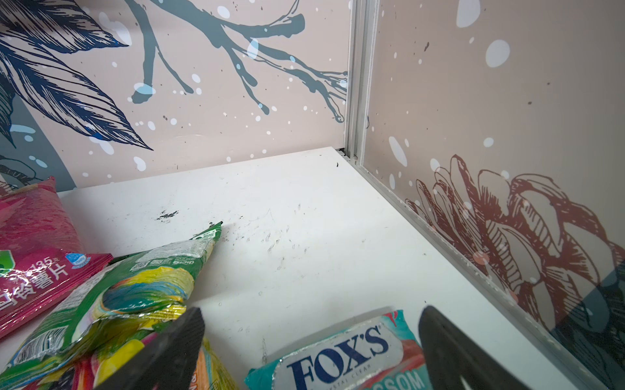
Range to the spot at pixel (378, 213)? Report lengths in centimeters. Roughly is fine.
33 centimeters.
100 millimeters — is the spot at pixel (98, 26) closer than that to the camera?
No.
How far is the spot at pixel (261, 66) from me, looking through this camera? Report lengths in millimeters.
421 millimeters.
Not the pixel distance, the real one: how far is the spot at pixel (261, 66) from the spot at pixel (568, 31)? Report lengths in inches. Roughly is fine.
16 inches.
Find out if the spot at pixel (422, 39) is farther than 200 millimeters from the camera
Yes.
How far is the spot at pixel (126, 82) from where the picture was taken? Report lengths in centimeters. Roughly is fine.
37 centimeters.
